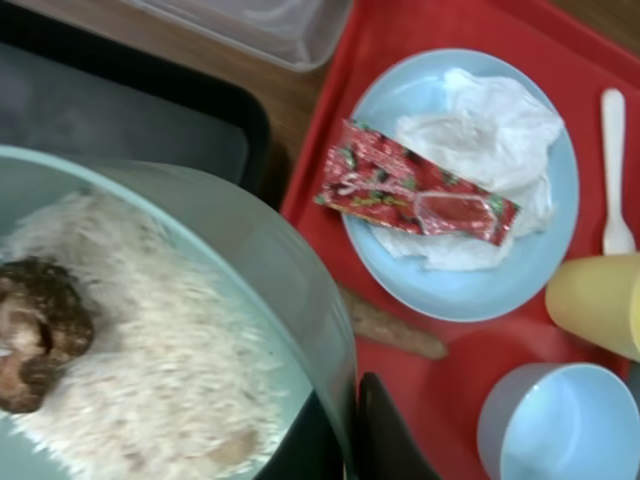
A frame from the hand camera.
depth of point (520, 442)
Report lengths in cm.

around 31.0 centimeters

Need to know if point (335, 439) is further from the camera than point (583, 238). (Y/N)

N

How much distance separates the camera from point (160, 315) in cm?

around 11.5 centimeters

